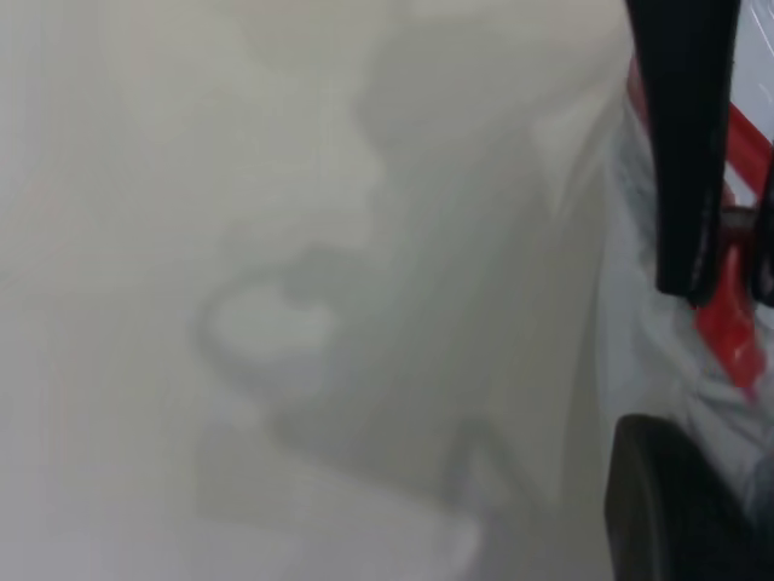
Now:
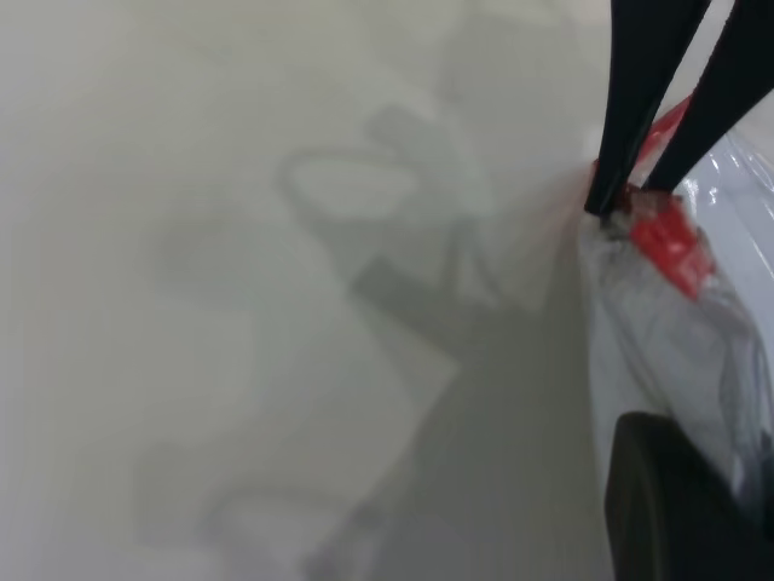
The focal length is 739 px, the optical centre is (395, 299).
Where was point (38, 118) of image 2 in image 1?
out of view
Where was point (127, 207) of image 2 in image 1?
[87, 379]
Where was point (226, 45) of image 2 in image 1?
[148, 162]
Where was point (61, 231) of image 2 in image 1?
[26, 428]
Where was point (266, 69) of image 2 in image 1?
[195, 175]
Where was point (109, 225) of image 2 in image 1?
[73, 406]
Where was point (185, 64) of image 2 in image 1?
[112, 198]
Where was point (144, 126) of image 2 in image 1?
[85, 282]
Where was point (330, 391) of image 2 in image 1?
[339, 526]
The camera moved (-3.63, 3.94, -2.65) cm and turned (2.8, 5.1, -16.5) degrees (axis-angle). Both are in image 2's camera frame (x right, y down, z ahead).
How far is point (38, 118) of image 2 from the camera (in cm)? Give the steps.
Match in image 1: out of view, so can't triangulate
Depth by eye ≈ 28.6 cm
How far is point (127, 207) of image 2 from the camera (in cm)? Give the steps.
Match in image 1: (87, 379)
Lens distortion: small
Without the rotation = (87, 379) rotated by (-2.8, -5.1, 16.5) degrees = (-10, 314)
Parallax in x = -10 - 127 = -137 px
Pixels from centre = -10 - 395 = -405 px
Depth = (focal length · move right - pixels from centre · move ahead) / parallax = (739 · (-3.63) - (-405) · (-2.65)) / (-137) = (-2682.57 - 1073.25) / (-137) = -3755.82 / (-137) = 27.4 cm
